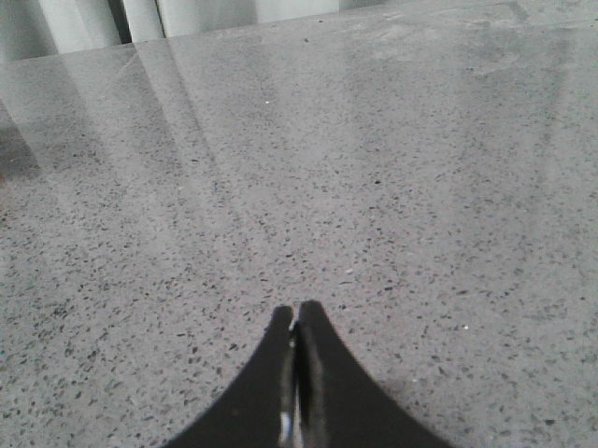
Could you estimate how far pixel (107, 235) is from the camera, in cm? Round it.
25 centimeters
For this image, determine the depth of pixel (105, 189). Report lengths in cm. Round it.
29 centimeters
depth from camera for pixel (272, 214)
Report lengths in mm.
245 millimeters
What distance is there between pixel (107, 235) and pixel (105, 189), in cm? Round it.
5 centimeters
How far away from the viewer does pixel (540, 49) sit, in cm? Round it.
38 centimeters
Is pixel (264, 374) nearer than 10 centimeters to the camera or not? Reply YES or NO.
YES
